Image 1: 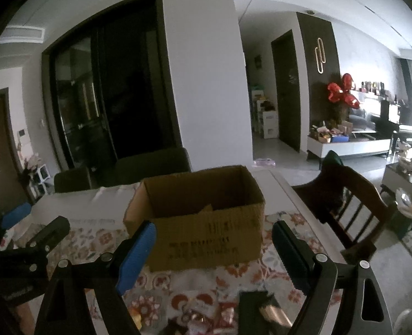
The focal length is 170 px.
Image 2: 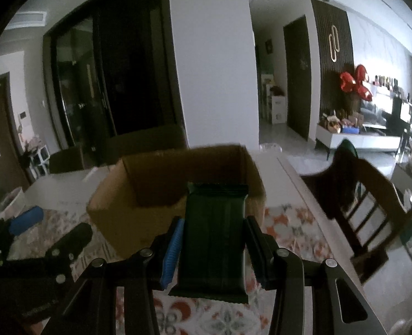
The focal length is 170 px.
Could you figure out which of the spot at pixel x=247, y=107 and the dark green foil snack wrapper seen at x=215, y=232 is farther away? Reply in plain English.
Checking the spot at pixel x=247, y=107 against the dark green foil snack wrapper seen at x=215, y=232, the farther from the camera turns out to be the spot at pixel x=247, y=107.

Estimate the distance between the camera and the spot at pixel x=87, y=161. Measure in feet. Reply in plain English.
From the viewpoint of this photo, the spot at pixel x=87, y=161 is 5.6 ft away.

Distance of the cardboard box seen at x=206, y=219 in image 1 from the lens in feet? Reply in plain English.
The cardboard box seen at x=206, y=219 in image 1 sits 0.8 ft from the camera.

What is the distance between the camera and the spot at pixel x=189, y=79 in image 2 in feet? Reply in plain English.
In camera coordinates, the spot at pixel x=189, y=79 in image 2 has a depth of 3.8 ft.

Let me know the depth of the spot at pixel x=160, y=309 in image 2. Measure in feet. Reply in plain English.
The spot at pixel x=160, y=309 in image 2 lies at roughly 0.6 ft from the camera.

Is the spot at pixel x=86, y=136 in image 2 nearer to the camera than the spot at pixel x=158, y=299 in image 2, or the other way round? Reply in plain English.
Of the spot at pixel x=158, y=299 in image 2 and the spot at pixel x=86, y=136 in image 2, the lower depth value goes to the spot at pixel x=158, y=299 in image 2.

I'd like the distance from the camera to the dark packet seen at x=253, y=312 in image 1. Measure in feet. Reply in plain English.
The camera sees the dark packet seen at x=253, y=312 in image 1 at a depth of 0.6 ft.

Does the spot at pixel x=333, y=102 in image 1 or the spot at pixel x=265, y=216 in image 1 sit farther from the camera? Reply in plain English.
Of the spot at pixel x=333, y=102 in image 1 and the spot at pixel x=265, y=216 in image 1, the one with the larger depth is the spot at pixel x=333, y=102 in image 1.

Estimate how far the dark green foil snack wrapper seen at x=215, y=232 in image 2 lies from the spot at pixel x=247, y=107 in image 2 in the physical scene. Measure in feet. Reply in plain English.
Taking depth into account, the spot at pixel x=247, y=107 in image 2 and the dark green foil snack wrapper seen at x=215, y=232 in image 2 are 4.3 ft apart.

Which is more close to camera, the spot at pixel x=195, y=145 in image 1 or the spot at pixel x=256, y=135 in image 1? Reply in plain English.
Of the spot at pixel x=195, y=145 in image 1 and the spot at pixel x=256, y=135 in image 1, the shallower in depth is the spot at pixel x=195, y=145 in image 1.

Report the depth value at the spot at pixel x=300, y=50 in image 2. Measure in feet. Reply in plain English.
The camera sees the spot at pixel x=300, y=50 in image 2 at a depth of 6.5 ft.

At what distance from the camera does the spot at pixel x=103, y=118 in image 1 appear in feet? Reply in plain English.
The distance between the camera and the spot at pixel x=103, y=118 in image 1 comes out to 4.6 ft.

